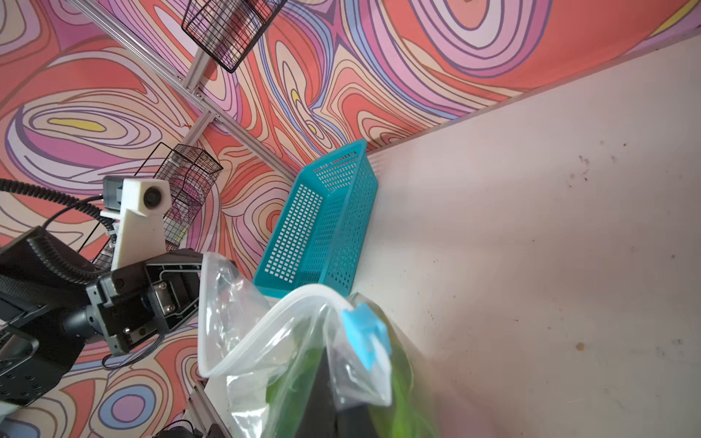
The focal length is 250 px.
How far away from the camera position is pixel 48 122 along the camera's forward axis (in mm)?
599

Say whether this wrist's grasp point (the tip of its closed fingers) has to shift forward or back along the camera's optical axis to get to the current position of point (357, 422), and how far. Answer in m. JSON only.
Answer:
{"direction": "back", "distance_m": 0.035}

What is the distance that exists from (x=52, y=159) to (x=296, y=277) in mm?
653

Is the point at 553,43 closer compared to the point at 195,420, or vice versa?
the point at 553,43

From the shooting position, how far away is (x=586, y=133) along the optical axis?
1.122 feet

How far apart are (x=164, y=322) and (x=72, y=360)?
134 mm

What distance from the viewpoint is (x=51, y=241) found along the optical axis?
23.3 centimetres

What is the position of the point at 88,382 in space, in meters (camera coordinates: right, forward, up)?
(-0.620, 0.612, -0.384)

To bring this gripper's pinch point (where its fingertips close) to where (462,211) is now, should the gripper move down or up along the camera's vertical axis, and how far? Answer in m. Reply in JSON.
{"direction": "up", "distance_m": 0.061}

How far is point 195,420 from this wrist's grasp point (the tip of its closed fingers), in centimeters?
81.5

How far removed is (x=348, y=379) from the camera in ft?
0.241

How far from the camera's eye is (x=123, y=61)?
0.703 m

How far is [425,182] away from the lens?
0.505 metres

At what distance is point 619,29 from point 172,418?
1.248 meters

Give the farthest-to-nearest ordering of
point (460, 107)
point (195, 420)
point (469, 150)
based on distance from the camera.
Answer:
point (195, 420) > point (460, 107) > point (469, 150)

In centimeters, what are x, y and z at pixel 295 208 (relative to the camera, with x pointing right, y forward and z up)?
(-11.5, 67.9, 2.4)

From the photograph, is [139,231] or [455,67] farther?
[455,67]

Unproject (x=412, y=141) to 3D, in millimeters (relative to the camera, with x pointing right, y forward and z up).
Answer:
(185, 605, 177)

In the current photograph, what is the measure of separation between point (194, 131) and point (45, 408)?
2.431 ft

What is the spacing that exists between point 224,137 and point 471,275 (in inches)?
33.94

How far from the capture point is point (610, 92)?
346 millimetres

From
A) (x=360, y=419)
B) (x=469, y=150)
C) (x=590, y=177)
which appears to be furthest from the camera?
(x=469, y=150)

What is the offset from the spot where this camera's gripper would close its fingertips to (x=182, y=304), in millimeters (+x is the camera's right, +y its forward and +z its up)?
(-145, 139, -26)

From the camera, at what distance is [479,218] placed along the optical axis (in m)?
0.386

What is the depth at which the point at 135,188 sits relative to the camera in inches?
8.76

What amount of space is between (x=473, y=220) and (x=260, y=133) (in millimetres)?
763

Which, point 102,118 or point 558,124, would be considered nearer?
point 558,124
